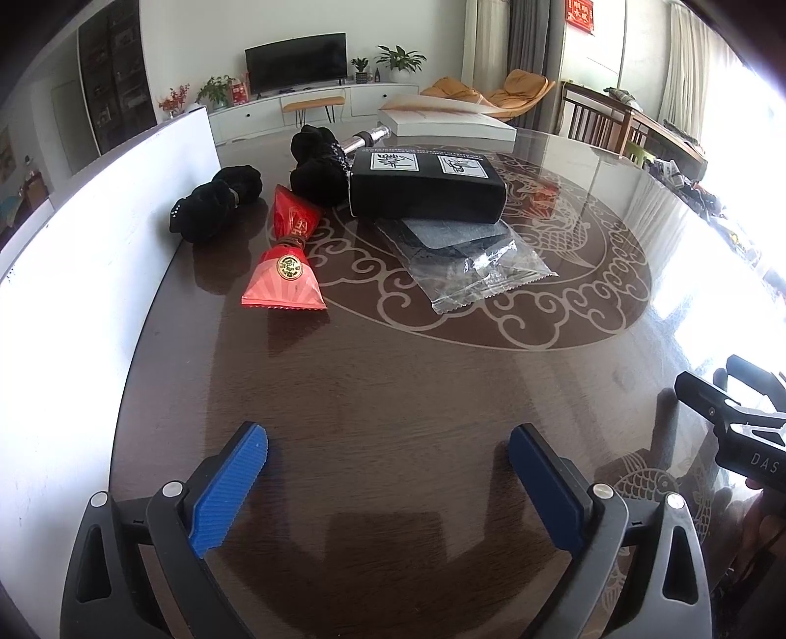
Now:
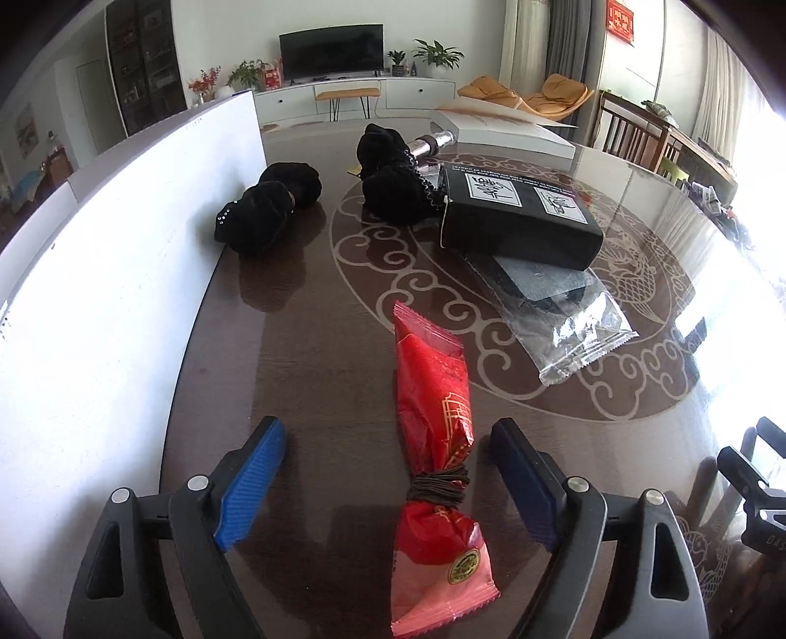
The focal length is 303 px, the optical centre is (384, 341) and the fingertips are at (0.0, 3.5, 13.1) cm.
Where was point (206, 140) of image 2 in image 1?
[164, 152]
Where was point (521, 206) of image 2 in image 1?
[419, 170]
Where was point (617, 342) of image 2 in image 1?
[528, 279]
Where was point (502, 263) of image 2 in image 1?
[409, 224]
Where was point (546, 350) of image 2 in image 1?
[440, 285]
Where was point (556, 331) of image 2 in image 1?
[451, 269]
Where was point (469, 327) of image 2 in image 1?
[374, 276]
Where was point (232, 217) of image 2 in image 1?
[182, 210]
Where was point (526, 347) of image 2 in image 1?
[422, 286]
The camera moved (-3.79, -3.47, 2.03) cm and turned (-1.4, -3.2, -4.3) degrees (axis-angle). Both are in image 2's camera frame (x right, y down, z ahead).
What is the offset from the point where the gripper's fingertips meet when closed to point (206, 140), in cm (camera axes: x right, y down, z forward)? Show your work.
Same point in image 1: (164, 152)
Lens distortion: too large to triangulate
Depth ~ 14.8 cm
Right of the camera ~ -12.4 cm
Down from the camera ~ -13.9 cm
From the fingertips = (right, down, depth) - fingertips = (-12.4, -13.9, 14.8) - (0.0, 3.5, 13.1) = (-12.4, -17.4, 1.7) cm
Would closing now pinch that exact spot? no
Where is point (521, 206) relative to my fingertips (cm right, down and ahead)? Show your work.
Same point in image 1: (419, 170)
Lens distortion: too large to triangulate
Depth ~ 14.6 cm
Right of the camera ~ 7.7 cm
Down from the camera ~ -7.6 cm
From the fingertips = (right, down, depth) - fingertips = (7.7, -7.6, 14.6) - (0.0, 3.5, 13.1) = (7.7, -11.1, 1.5) cm
Would closing now pinch that exact spot? no
